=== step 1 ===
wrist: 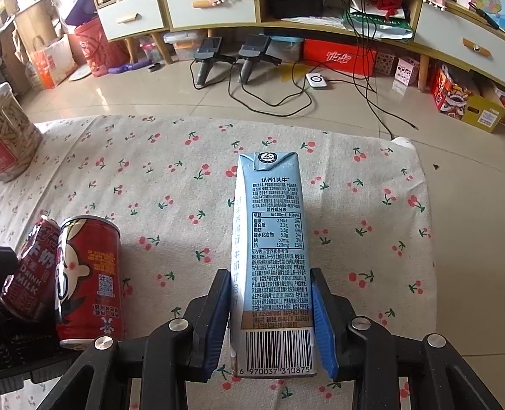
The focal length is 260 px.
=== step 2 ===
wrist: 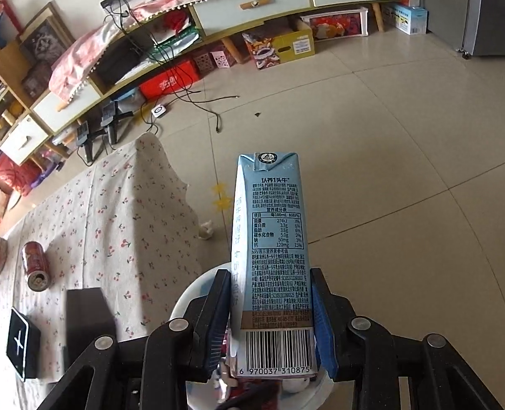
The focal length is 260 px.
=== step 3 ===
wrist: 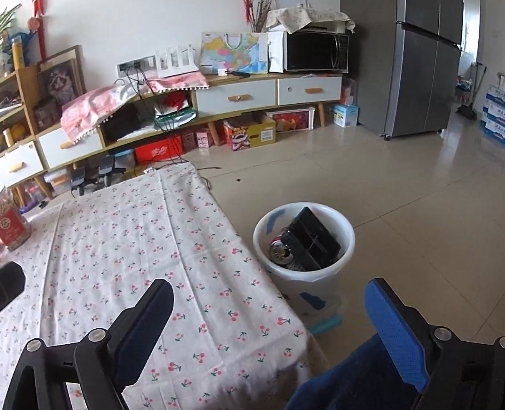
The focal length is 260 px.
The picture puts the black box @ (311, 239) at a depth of 47.2 centimetres.
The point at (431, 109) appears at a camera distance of 150.6 centimetres.
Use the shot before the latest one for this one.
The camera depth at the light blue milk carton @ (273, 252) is 10.9 centimetres.
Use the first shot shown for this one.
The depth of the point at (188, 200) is 20.3 centimetres.
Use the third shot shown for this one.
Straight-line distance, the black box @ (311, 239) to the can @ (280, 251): 6.4 centimetres.
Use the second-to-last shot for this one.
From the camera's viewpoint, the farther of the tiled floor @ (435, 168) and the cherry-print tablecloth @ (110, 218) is the tiled floor.
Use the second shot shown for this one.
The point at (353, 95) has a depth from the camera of 79.5 centimetres.
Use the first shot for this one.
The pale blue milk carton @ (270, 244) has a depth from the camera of 11.1 centimetres.
